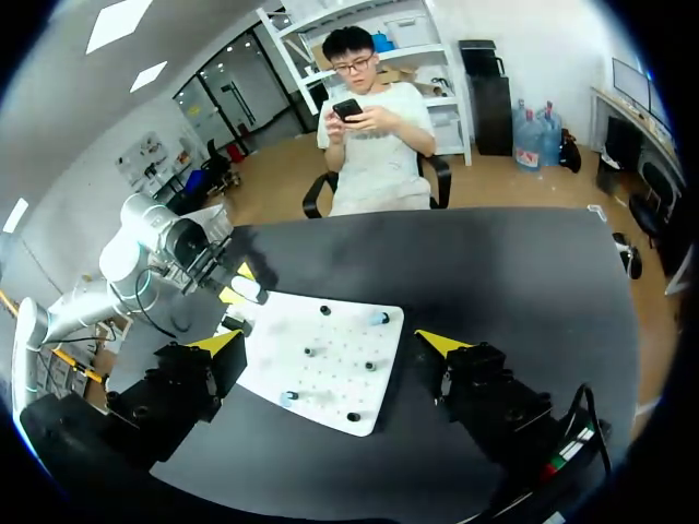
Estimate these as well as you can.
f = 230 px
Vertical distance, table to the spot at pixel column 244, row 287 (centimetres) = 5.2
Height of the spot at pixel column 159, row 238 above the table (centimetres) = 17.4
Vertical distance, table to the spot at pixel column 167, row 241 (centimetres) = 16.8
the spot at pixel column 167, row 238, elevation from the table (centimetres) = 17.0
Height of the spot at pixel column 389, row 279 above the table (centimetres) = 0.0
